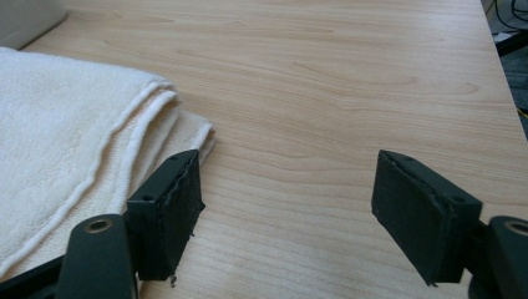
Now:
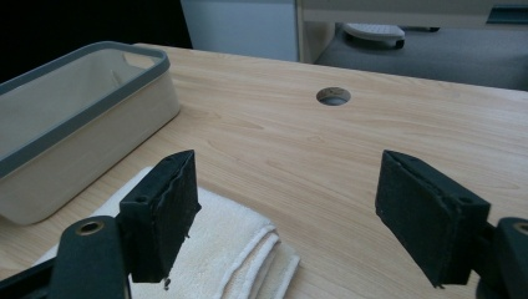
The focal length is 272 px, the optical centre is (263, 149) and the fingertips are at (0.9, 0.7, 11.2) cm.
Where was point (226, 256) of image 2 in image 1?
[104, 119]
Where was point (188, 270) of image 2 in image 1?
[55, 148]
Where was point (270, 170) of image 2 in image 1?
[182, 58]
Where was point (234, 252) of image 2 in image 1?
[115, 112]
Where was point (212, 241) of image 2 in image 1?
[86, 107]
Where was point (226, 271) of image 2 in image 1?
[104, 134]
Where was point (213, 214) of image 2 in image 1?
[87, 79]
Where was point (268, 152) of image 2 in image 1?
[179, 42]
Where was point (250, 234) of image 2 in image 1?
[136, 90]
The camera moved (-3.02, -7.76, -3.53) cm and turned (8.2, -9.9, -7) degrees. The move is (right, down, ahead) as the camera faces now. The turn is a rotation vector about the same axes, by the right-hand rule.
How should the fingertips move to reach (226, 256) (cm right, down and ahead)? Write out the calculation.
Match in image 1: (104, 119)
Lens distortion: small
Corrected for the turn = (104, 119) rotated by (-8.2, 9.9, 7) degrees = (165, 144)
Shift in y = 144 - 256 = -112 px
Pixels from centre = 144 - 149 = -5 px
Depth = (focal length * move down - pixels from centre * move ahead) / shift = (272 * (-7.76) - (-5) * (-3.53)) / (-112) = (-2110.72 - 17.65) / (-112) = -2128.37 / (-112) = 19.0 cm
Right of the camera = (x - centre x) * depth / focal length = (226 - 263) * 19.0 / 272 = -2.6 cm
Down from the camera = (y - centre y) * depth / focal length = (256 - 149) * 19.0 / 272 = 7.5 cm
Offset = (right, down, depth) - fingertips = (-2.6, 7.5, 19.0) - (0.9, 0.7, 11.2) = (-3.5, 6.8, 7.8) cm
Would closing now pinch that exact spot? no
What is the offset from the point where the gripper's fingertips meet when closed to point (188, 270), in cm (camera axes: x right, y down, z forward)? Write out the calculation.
Match in image 1: (55, 148)
Lens distortion: small
Corrected for the turn = (55, 148) rotated by (-8.2, 9.9, 7) degrees = (120, 165)
Shift in y = 165 - 270 = -105 px
Pixels from centre = 165 - 149 = 16 px
Depth = (focal length * move down - pixels from centre * move ahead) / shift = (272 * (-7.76) - 16 * (-3.53)) / (-105) = (-2110.72 - (-56.48)) / (-105) = -2054.24 / (-105) = 19.6 cm
Right of the camera = (x - centre x) * depth / focal length = (188 - 263) * 19.6 / 272 = -5.4 cm
Down from the camera = (y - centre y) * depth / focal length = (270 - 149) * 19.6 / 272 = 8.7 cm
Offset = (right, down, depth) - fingertips = (-5.4, 8.7, 19.6) - (0.9, 0.7, 11.2) = (-6.3, 8.0, 8.4) cm
Would closing now pinch that exact spot? no
